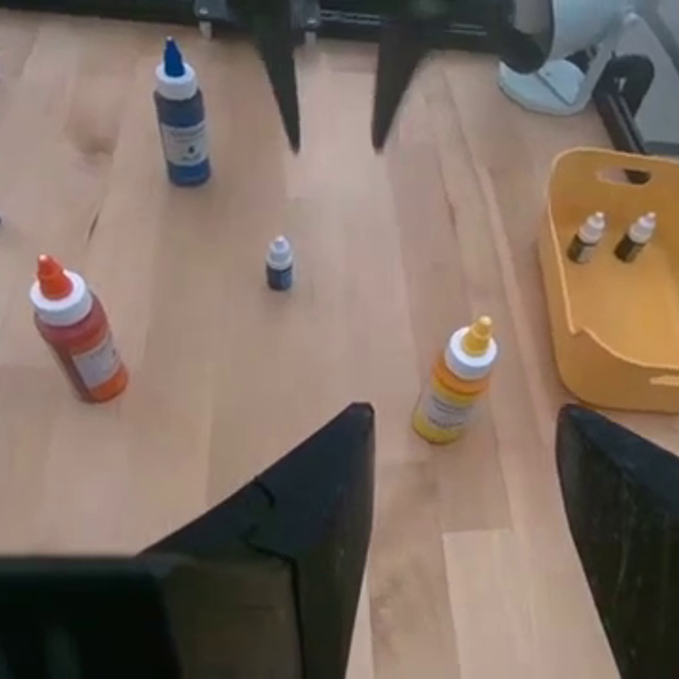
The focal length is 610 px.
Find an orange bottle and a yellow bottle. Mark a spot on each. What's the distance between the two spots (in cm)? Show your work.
Orange bottle: at (70, 317), depth ≈ 32.1 cm
Yellow bottle: at (457, 387), depth ≈ 35.2 cm
Gap in the image plane ≈ 21.0 cm
Depth gap = 35.2 - 32.1 = 3.1 cm
Straight-line distance = sqrt(gap in the image plane^2 + depth gap^2) = sqrt(21.0^2 + 3.1^2) = 21.2 cm
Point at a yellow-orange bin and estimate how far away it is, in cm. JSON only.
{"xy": [670, 336], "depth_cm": 49.1}
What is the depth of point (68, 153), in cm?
50.2
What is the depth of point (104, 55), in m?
0.582
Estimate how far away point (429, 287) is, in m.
0.484
